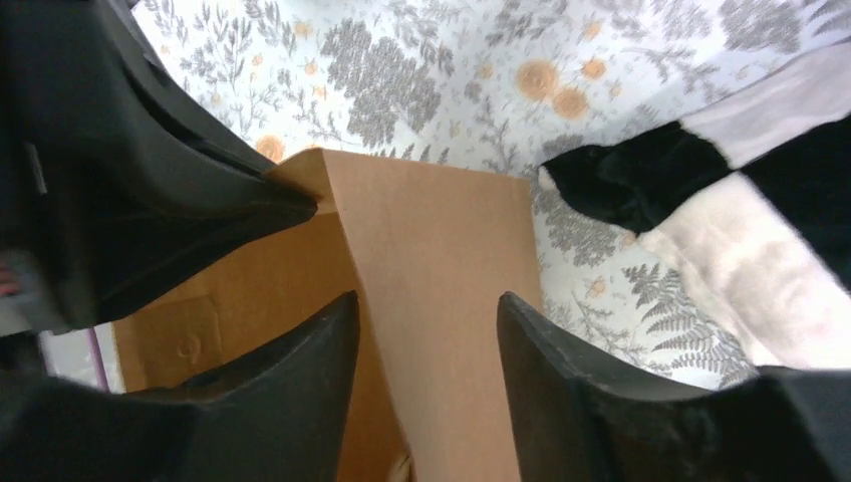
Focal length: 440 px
The forward offset of the brown paper bag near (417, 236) from the gripper's fingertips along the gripper's axis is 3.2 centimeters.
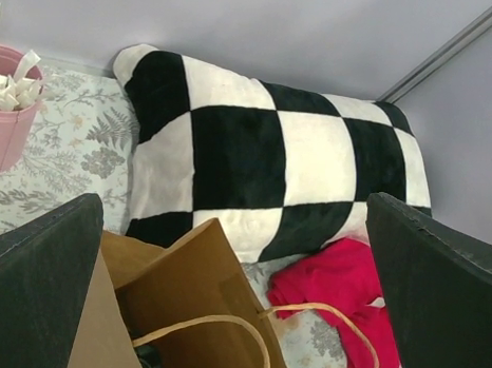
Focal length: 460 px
The forward offset of the brown paper bag near (180, 283) from the gripper's fingertips along the gripper's axis is 9.4 centimeters.
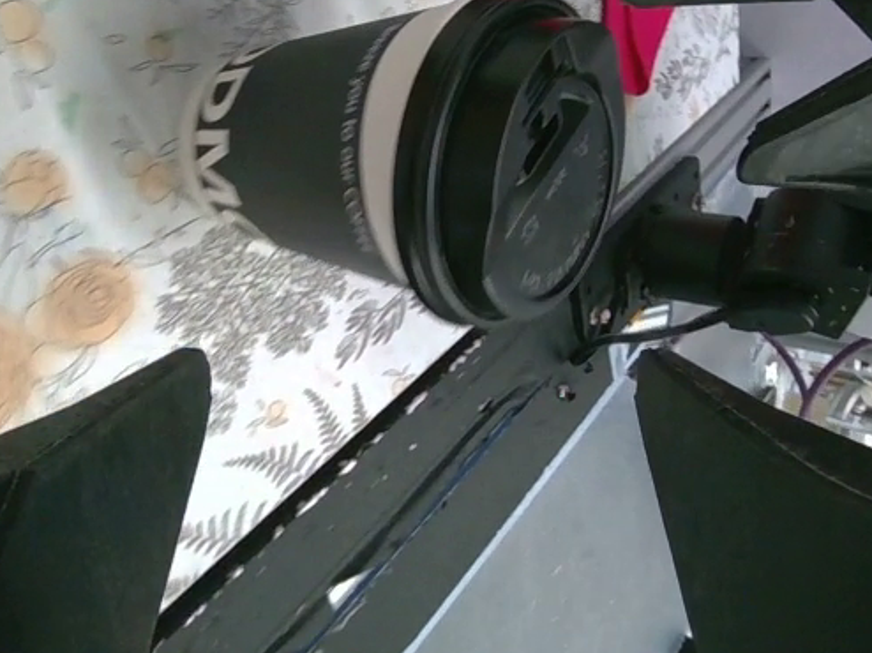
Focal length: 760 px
The forward offset of the takeout coffee from the gripper's fingertips along the gripper's axis is 5.0 centimeters.
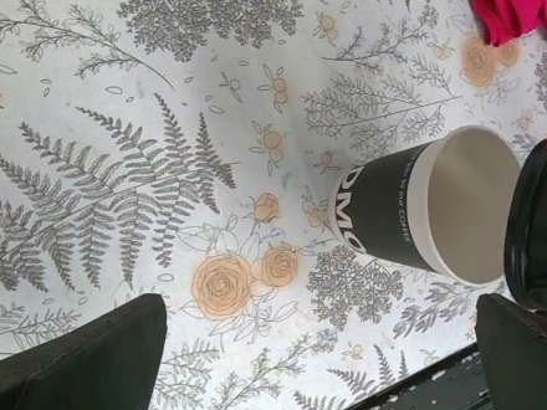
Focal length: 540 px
The forward offset of the cup from the gripper's fingertips along the gripper's axis is 11.0 centimeters.
